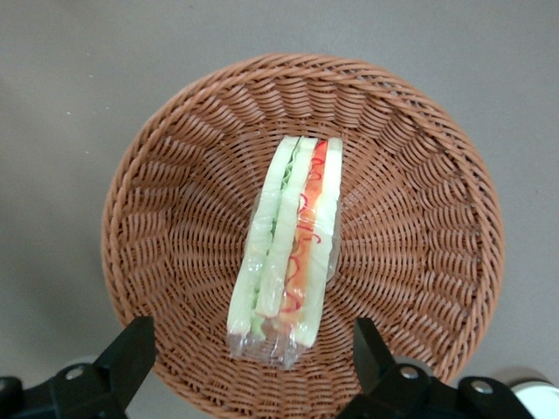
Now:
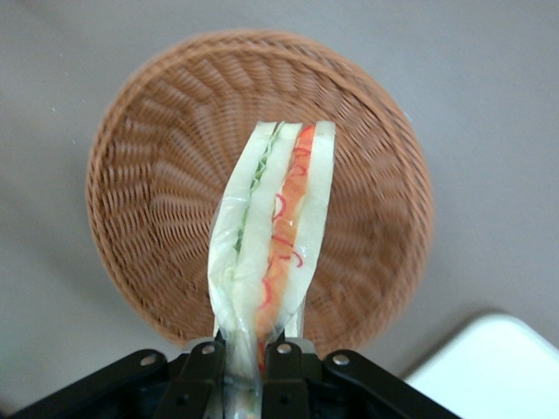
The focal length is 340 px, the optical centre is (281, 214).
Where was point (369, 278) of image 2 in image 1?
[415, 332]
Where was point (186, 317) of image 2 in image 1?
[200, 365]
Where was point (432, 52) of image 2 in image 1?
[495, 102]
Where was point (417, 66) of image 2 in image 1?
[479, 114]
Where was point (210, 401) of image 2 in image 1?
on the gripper
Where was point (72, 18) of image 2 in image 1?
[108, 19]
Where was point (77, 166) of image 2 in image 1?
[86, 180]
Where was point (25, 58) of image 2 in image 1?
[45, 54]
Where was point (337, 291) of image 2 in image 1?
hidden
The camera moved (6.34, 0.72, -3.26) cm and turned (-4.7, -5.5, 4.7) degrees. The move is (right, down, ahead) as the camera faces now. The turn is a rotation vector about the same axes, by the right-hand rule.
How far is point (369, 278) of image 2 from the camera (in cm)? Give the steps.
Match in image 1: (415, 332)
Lens distortion: small
With the camera's turn undone = (415, 332) rotated by (4.7, 5.5, -4.7) degrees = (459, 293)
Shift in x = 459 − 369 = 90 px
Pixels from centre = 459 − 281 = 178 px
Depth = (focal length × move right − pixels from centre × move ahead) / shift = (340 × 6.34 − 178 × (-3.26)) / 90 = (2155.6 − (-580.28)) / 90 = 2735.88 / 90 = 30.4 cm
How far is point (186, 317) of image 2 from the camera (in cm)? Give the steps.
Match in image 1: (200, 365)
Lens distortion: small
With the camera's turn undone = (200, 365) rotated by (4.7, 5.5, -4.7) degrees = (247, 335)
Shift in x = 247 − 186 = 61 px
Pixels from centre = 247 − 281 = -34 px
Depth = (focal length × move right − pixels from centre × move ahead) / shift = (340 × 6.34 − (-34) × (-3.26)) / 61 = (2155.6 − 110.84) / 61 = 2044.76 / 61 = 33.5 cm
